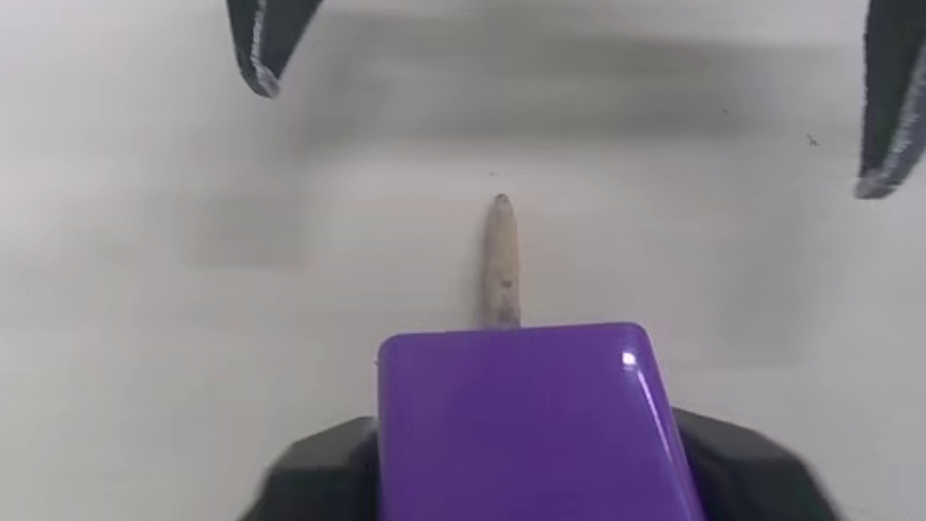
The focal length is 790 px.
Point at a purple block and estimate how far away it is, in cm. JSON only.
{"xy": [545, 514], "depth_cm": 7.3}
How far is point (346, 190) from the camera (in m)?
0.132
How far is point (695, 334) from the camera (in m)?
0.115
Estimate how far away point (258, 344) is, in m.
0.116
